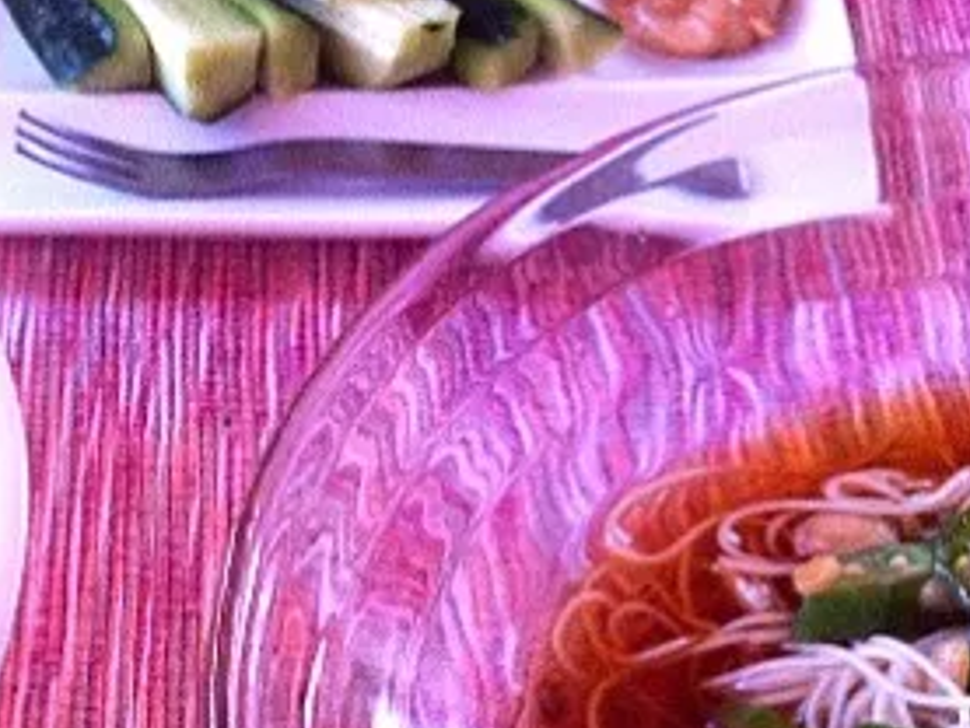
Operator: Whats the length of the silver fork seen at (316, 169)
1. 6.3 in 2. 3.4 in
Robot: 1
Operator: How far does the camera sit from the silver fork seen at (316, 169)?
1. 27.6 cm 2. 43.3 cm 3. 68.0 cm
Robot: 3
